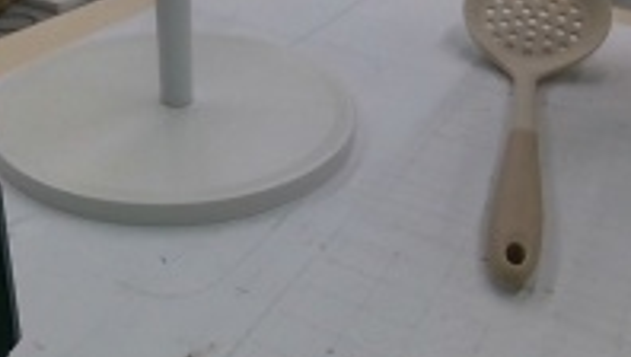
more distant: the spot at pixel <485, 109> or the spot at pixel <619, 218> - the spot at pixel <485, 109>
viewer distance to the wooden-toned handle at pixel <517, 135> - 40.3 cm
viewer distance to the spot at pixel <195, 113> - 39.4 cm
depth at the spot at pixel <167, 160> - 35.1 cm
the spot at pixel <485, 211> camera depth - 35.8 cm
Euclidean the spot at pixel <195, 113>–the wooden-toned handle at pixel <517, 135> - 18.5 cm
the spot at pixel <626, 304> camera range - 30.5 cm
